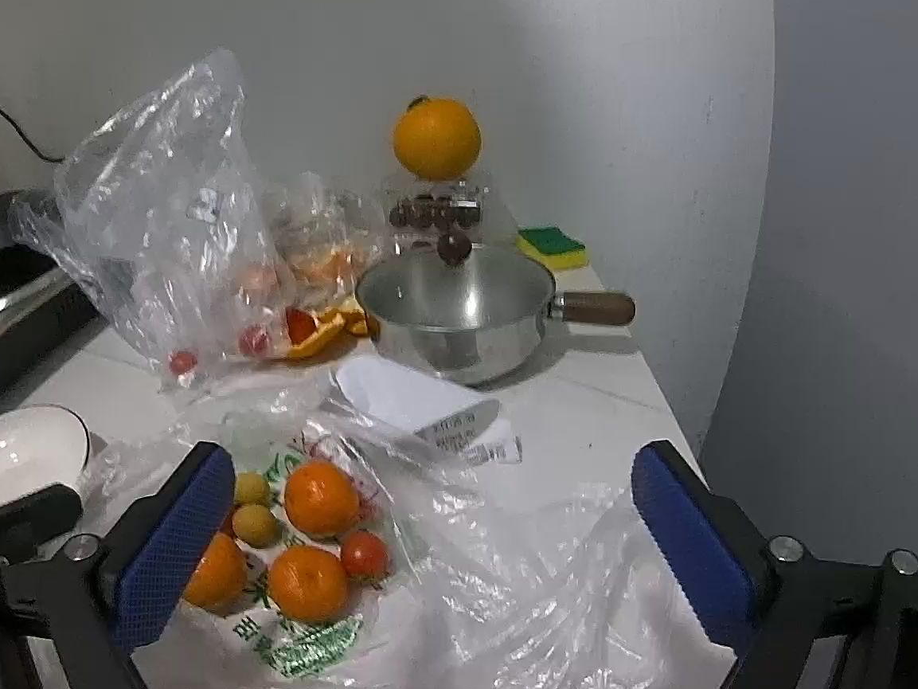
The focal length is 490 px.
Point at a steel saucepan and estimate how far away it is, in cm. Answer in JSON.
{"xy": [401, 295], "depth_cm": 43.0}
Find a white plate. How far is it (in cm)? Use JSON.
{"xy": [25, 450], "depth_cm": 29.2}
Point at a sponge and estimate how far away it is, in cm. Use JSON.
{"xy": [548, 245], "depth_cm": 59.5}
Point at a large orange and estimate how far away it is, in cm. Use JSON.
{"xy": [304, 580], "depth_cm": 20.1}
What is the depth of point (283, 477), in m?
0.30
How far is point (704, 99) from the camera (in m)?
0.55
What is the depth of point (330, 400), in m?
0.26
